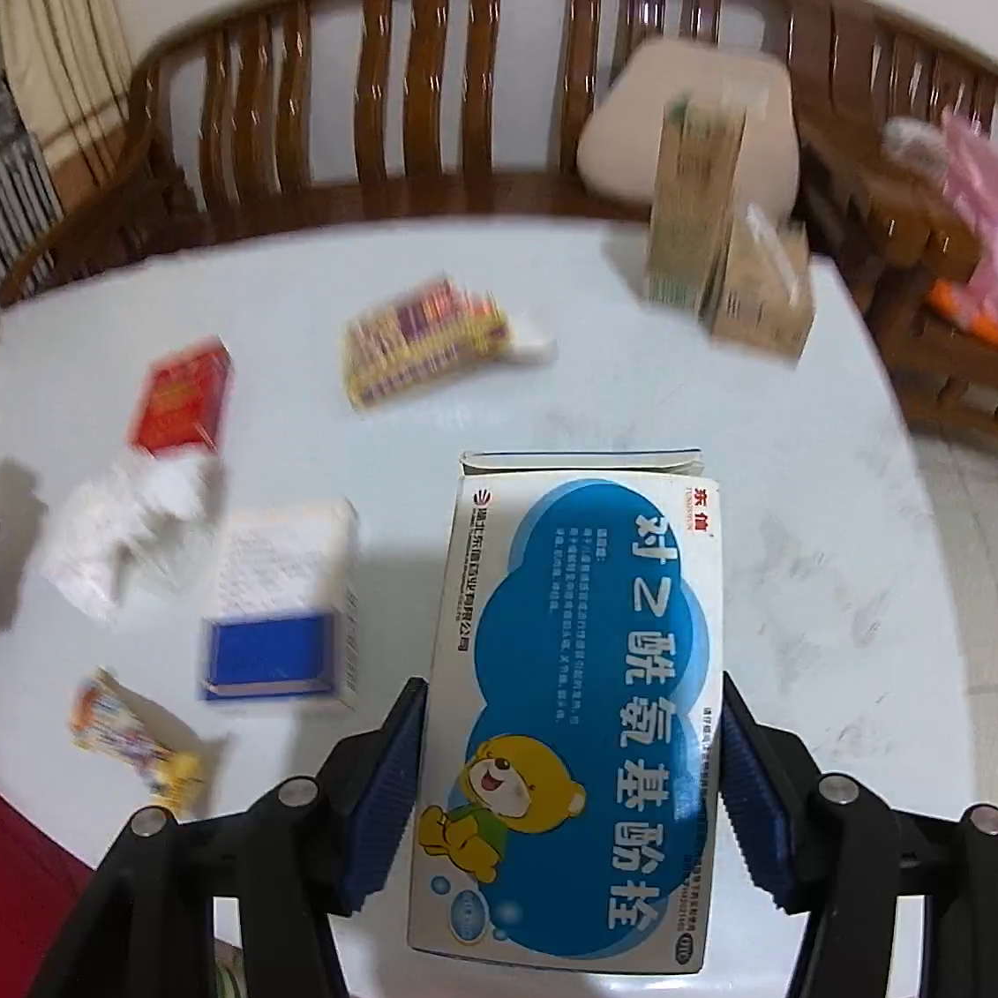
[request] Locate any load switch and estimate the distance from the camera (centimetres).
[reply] Not in view.
[request] Hey, how wide's the blue-and-white medicine box seen at column 576, row 719 in centimetres?
[reply] 5.4 cm.
